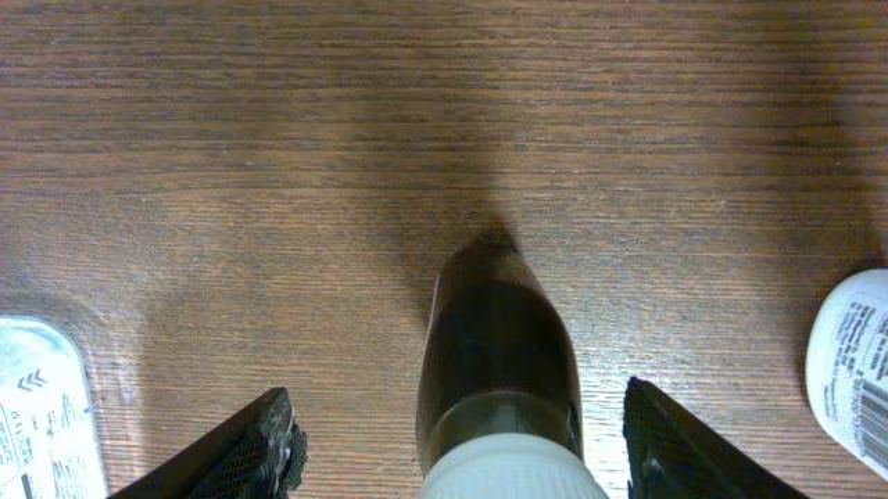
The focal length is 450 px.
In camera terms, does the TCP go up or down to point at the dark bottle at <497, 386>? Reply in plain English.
It's up.

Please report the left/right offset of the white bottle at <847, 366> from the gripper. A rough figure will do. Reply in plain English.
5 inches to the right to line up with the white bottle at <847, 366>.

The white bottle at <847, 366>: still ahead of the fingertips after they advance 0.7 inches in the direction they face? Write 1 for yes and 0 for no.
1

